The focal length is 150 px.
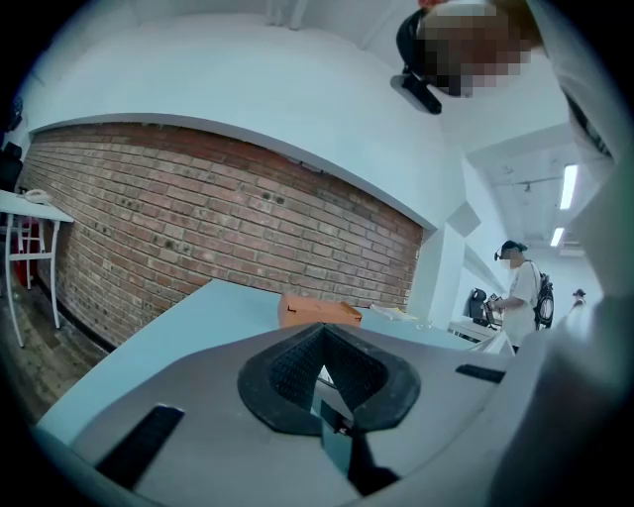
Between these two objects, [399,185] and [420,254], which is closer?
[399,185]

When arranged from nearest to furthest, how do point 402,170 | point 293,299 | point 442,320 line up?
point 293,299
point 402,170
point 442,320

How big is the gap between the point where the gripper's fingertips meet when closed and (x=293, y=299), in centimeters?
35.4

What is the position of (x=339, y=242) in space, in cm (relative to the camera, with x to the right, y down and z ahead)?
(11.1, -5.5, 79.5)

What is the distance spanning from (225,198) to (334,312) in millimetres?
664

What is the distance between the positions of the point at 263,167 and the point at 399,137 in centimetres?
89.2

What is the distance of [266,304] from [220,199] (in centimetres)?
51.6

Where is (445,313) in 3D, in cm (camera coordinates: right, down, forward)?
(96.0, 46.4, 89.0)

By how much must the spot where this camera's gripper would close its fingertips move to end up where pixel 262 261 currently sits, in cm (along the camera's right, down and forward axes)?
(-27.0, -0.9, 55.9)

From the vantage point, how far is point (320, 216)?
757 millimetres

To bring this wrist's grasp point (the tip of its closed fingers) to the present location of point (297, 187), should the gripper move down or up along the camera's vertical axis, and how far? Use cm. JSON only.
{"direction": "up", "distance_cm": 38.0}

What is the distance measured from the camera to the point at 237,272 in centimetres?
63.2

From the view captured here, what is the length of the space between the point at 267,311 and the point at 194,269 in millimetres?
428

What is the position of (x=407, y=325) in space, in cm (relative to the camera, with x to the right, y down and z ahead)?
(45.8, 37.7, 66.1)

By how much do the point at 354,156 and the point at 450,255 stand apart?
0.957 meters

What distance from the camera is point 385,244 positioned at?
0.906m

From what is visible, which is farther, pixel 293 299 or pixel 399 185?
pixel 399 185

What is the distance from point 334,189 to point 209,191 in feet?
2.061

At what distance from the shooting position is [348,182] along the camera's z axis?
754mm

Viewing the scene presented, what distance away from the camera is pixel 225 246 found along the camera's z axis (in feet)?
2.012

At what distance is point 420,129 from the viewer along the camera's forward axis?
87.2 cm

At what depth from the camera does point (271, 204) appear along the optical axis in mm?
676

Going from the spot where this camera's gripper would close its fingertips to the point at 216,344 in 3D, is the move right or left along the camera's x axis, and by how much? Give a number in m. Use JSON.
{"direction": "left", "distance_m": 0.203}

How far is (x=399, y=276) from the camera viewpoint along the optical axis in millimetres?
955

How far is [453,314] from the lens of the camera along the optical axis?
0.963 m

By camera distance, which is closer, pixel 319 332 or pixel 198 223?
pixel 319 332

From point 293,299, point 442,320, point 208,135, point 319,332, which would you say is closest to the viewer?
point 319,332
